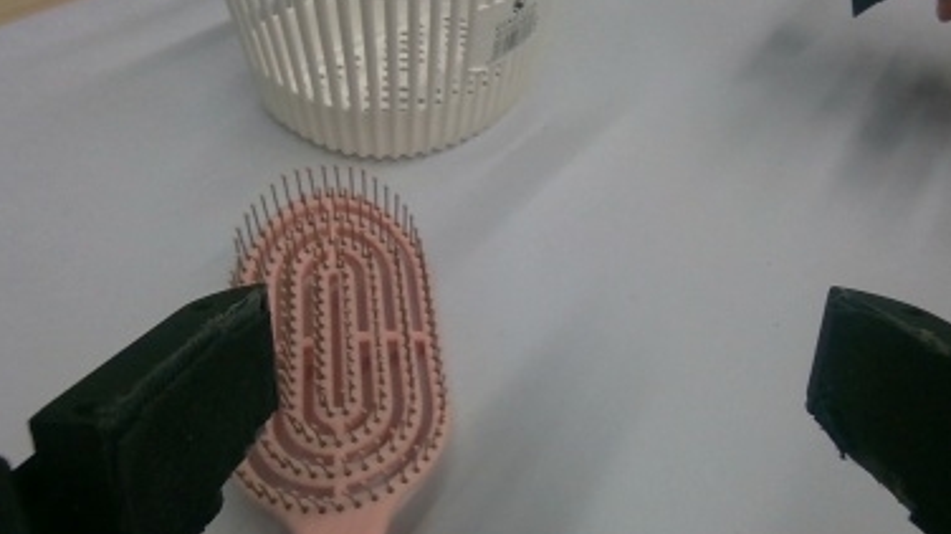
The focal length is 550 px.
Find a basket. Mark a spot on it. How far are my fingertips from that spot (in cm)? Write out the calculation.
Where the fingertips would meet: pixel (540, 305), depth ≈ 11.4 cm
Basket: pixel (390, 51), depth ≈ 20.5 cm
Ahead = object depth − fingertip depth = 20.5 − 11.4 = 9.1 cm
Right of the fingertips ≈ -4.8 cm
Down from the fingertips ≈ -8.9 cm
Straight-line distance = √(ahead² + right² + down²) = √(9.1² + (-4.8)² + (-8.9)²) = 13.6 cm
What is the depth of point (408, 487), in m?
0.162
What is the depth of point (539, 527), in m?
0.178
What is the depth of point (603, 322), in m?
0.226
